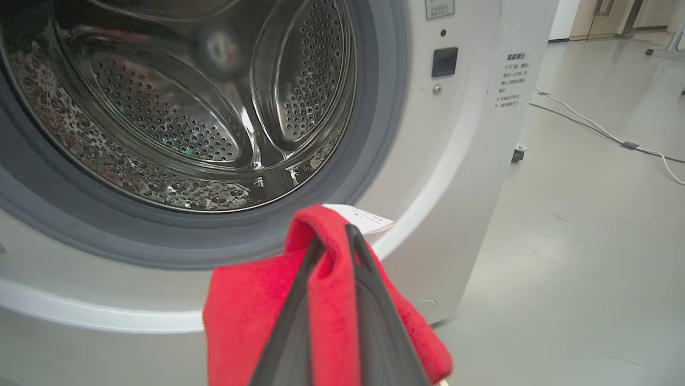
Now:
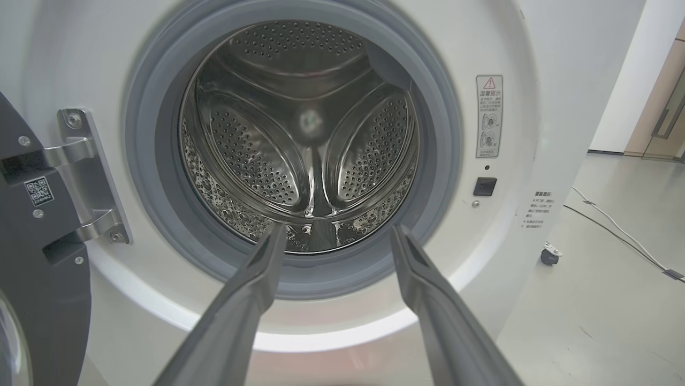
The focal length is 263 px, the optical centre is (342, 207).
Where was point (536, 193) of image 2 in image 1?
[508, 56]
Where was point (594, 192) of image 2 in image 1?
[546, 84]
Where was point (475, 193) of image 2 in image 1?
[434, 74]
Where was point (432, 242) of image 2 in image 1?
[391, 155]
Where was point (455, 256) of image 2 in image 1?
[421, 168]
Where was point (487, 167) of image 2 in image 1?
[443, 32]
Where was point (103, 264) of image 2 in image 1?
out of view
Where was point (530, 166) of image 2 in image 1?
[496, 20]
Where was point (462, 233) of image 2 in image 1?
[427, 133]
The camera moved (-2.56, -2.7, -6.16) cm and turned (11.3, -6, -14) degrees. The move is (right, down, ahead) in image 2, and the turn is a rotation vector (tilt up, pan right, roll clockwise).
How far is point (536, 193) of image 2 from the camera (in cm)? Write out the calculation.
In image 1: (508, 56)
Lens distortion: small
Without the rotation = (508, 56) rotated by (-11.3, 6, 14) degrees = (561, 156)
Shift in y = 156 - 193 = -37 px
Pixels from centre = 156 - 207 = -51 px
Depth = (focal length * move down - pixels from centre * move ahead) / shift = (263 * (-2.7) - (-51) * (-6.16)) / (-37) = (-710.1 - 314.16) / (-37) = -1024.26 / (-37) = 27.7 cm
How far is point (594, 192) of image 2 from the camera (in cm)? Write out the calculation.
In image 1: (546, 84)
Lens distortion: too large to triangulate
Estimated depth ~ 165.0 cm
